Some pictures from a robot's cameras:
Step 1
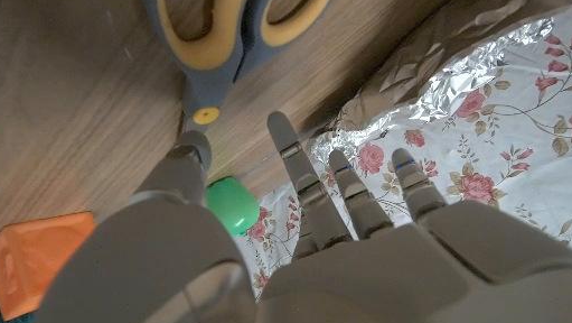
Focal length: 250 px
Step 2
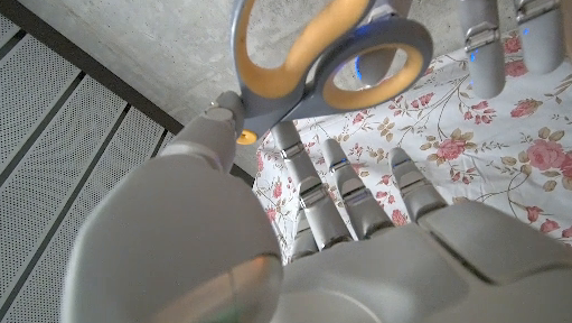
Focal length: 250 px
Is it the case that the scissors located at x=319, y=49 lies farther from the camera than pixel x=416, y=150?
No.
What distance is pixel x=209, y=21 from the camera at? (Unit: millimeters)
~922 millimetres.
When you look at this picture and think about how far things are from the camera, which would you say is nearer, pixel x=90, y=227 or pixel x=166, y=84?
Pixel x=90, y=227.
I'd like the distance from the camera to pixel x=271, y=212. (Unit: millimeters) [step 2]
~817 millimetres.
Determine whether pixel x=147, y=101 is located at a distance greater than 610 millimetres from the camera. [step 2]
Yes.
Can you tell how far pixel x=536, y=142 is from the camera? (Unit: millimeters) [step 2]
~453 millimetres.
